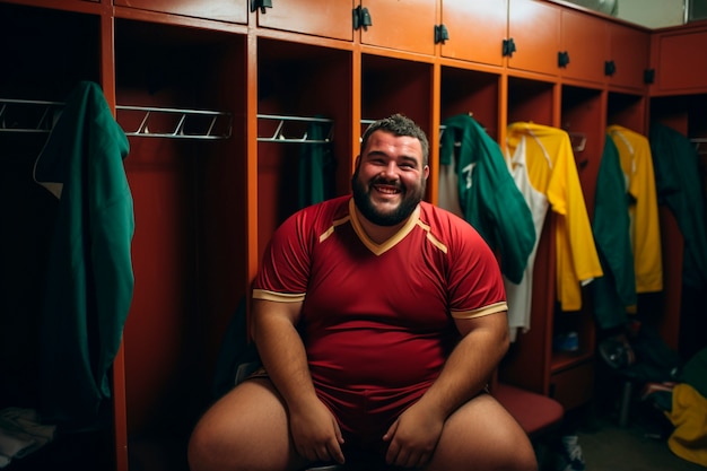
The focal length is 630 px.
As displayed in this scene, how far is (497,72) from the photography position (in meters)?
2.64

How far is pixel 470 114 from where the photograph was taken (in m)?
2.70

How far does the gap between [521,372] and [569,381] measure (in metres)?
0.28

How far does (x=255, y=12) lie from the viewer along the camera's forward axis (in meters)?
1.95

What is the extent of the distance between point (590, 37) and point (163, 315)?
2.34 meters

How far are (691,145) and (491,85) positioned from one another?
1435 mm

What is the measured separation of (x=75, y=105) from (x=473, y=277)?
1209 mm

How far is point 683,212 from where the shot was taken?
3.29 metres

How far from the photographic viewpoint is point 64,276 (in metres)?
1.63

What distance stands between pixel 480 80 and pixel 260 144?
0.99 meters

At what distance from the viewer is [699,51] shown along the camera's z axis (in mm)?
3191

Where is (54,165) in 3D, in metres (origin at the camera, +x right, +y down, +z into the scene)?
(-0.80, -0.19, 1.69)

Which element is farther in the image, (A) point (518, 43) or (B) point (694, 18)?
(B) point (694, 18)

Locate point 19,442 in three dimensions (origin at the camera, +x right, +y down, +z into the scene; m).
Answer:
(-0.91, 0.57, 1.73)

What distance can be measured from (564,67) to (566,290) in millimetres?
1035

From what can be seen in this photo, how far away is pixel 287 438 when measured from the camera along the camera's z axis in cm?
172

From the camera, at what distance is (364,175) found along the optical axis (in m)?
1.90

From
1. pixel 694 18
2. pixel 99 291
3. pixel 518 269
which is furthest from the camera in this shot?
pixel 694 18

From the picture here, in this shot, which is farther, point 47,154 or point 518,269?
point 518,269

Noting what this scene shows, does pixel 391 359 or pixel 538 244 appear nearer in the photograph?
pixel 391 359

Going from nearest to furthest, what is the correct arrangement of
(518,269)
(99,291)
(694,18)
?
(99,291) < (518,269) < (694,18)

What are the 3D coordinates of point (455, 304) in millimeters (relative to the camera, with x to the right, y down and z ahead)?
(305, 206, 1888)

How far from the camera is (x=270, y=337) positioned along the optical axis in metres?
1.82
